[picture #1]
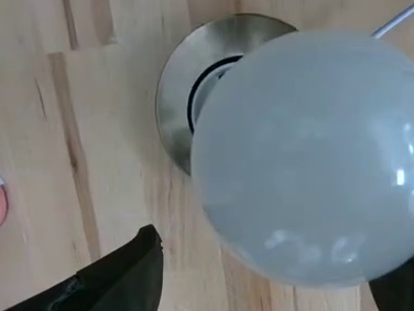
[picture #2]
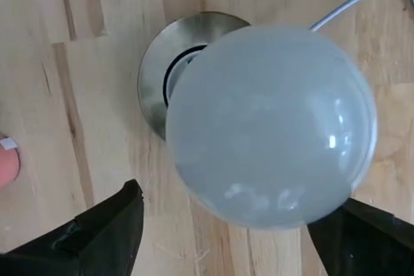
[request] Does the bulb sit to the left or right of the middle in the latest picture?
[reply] Right
